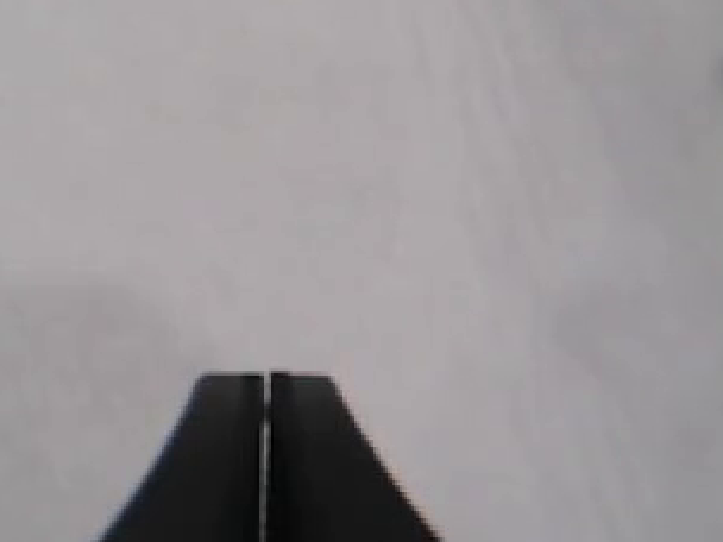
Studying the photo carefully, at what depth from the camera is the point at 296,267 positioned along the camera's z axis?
21.9 centimetres

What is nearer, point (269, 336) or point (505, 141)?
point (269, 336)

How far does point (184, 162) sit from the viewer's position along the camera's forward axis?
0.221 m

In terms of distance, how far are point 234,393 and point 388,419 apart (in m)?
0.104

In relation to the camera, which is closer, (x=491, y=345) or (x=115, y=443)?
(x=115, y=443)

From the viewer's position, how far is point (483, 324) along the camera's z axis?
228 millimetres

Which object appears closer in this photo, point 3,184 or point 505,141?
point 3,184

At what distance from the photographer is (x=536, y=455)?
0.718ft

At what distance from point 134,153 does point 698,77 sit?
0.138 m

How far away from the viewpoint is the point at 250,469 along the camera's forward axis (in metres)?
0.097

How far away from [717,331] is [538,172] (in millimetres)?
47

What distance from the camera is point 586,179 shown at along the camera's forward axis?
253 mm

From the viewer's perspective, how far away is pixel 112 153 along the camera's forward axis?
0.710 feet

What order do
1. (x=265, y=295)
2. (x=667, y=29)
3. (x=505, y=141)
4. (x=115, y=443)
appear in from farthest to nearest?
(x=667, y=29)
(x=505, y=141)
(x=265, y=295)
(x=115, y=443)

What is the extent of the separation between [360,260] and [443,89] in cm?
4.9

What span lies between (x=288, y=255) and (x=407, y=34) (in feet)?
0.214

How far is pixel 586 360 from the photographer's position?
0.762ft

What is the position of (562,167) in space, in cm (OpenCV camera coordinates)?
(4.2, -2.2, 25.2)

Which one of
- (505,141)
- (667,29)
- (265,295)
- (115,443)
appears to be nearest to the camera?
(115,443)

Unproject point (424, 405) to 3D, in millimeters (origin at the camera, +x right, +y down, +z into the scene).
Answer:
(11, 24, 215)

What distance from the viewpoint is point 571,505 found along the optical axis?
217mm

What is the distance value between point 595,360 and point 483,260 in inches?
1.10

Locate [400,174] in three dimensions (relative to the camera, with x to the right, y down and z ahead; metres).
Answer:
(0.008, -0.019, 0.237)
